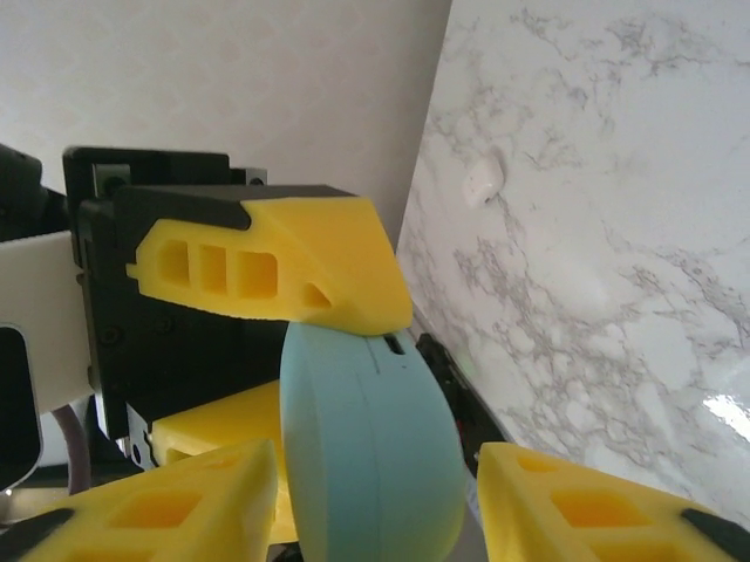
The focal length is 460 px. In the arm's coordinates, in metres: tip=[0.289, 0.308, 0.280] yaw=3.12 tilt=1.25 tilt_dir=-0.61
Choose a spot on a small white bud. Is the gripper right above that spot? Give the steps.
Small white bud: at (481, 178)
Spot straight below the gripper: (381, 454)
Offset right in the image ≈ -0.311 m (measured in the arm's xy plane; from this camera angle, the point appears right of the landing spot)
Offset up in the image ≈ 0.183 m
Image right, in the arm's axes = (cos(yaw), sin(yaw)) = (cos(3.12), sin(3.12)) = (-1.000, 0.022)
Image up, in the arm's axes = (-sin(yaw), cos(yaw)) = (-0.022, -1.000)
Move = offset right × image right + offset up × image up = -0.311 × (-1.000, 0.022) + 0.183 × (-0.022, -1.000) = (0.307, -0.190) m
Goal = tip + move = (0.289, 0.308) + (0.307, -0.190) = (0.596, 0.118) m
Length of the move = √(0.307² + (-0.190)²) = 0.361 m
Lined up (within 0.02 m)? 0.361 ≥ 0.02, so no
